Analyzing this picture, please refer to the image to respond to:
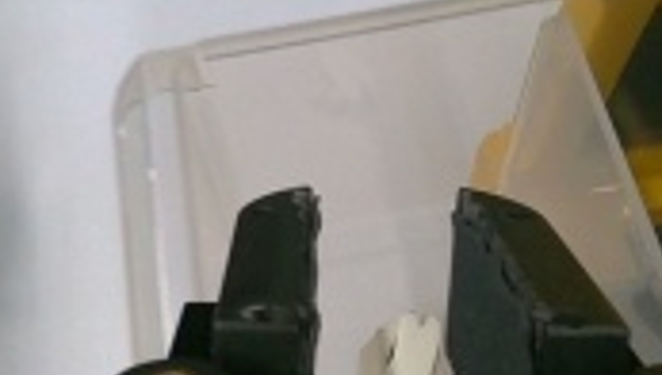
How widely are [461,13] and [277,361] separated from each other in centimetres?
9.2

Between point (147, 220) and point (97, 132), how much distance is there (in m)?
0.251

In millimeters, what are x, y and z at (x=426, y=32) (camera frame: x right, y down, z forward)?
(17, -28, 150)

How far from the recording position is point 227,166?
0.164 meters

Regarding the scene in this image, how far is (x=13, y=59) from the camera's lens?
1.272 ft

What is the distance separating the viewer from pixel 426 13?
0.147 metres

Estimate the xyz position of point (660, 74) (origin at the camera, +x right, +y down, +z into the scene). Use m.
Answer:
(0.070, -0.024, 0.181)

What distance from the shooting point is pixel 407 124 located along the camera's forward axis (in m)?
0.177

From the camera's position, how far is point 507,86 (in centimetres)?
17.3

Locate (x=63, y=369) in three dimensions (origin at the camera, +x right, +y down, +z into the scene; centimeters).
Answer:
(-10.5, 7.1, 31.9)

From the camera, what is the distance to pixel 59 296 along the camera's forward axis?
1.093 ft

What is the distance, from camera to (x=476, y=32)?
15.4 centimetres

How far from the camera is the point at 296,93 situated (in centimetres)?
15.7

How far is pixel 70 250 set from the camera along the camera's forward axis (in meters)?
0.342
